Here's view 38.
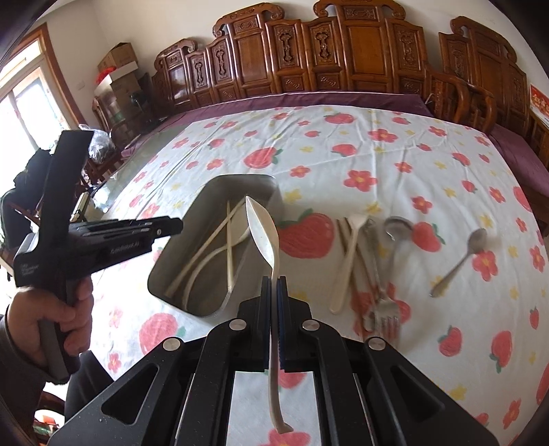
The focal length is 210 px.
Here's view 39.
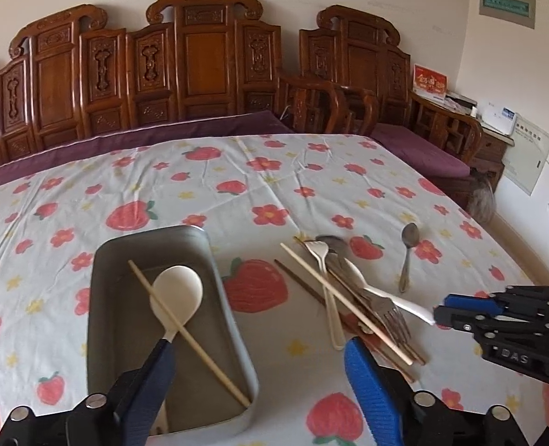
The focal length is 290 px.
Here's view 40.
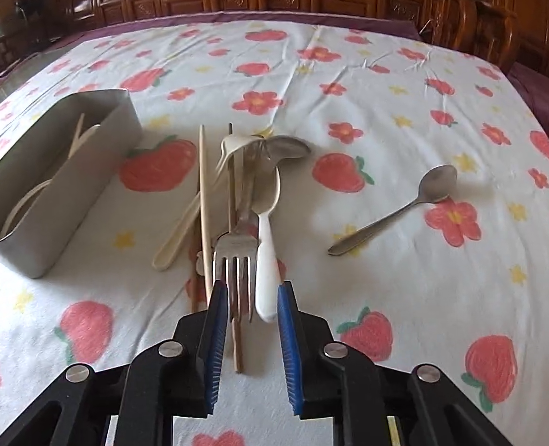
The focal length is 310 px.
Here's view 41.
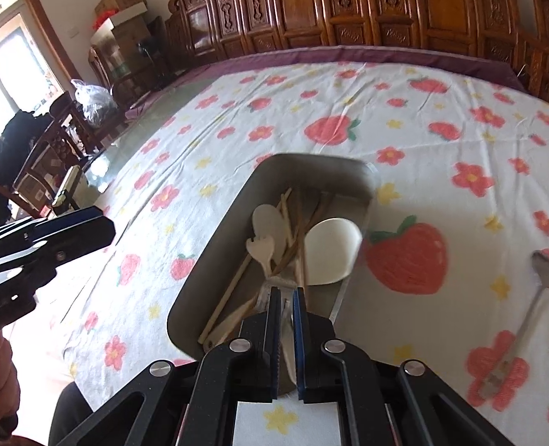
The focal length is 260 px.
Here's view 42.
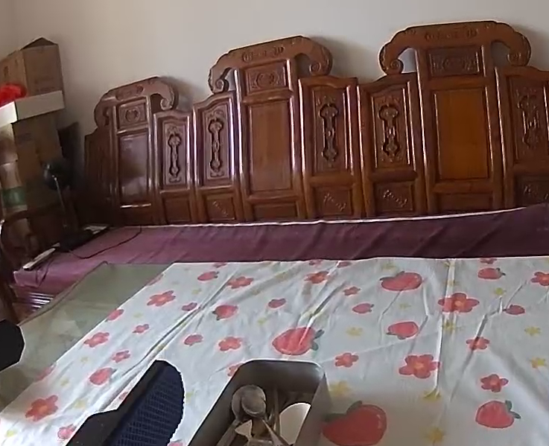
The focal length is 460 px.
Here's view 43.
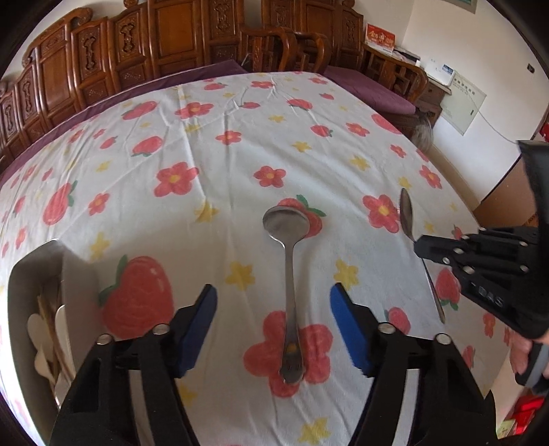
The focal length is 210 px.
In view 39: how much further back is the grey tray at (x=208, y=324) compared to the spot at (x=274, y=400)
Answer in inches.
Estimated 2.2 inches.
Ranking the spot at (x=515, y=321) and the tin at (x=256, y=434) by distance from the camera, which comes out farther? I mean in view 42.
The spot at (x=515, y=321) is farther.
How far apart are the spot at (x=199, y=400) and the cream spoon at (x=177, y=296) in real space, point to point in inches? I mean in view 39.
It comes to 4.0 inches.
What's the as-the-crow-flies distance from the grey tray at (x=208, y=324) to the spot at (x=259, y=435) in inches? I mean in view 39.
roughly 4.7 inches
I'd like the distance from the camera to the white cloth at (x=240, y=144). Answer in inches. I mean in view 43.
Approximately 10.2 inches.
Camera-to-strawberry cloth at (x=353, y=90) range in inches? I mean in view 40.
Maybe 13.9 inches.
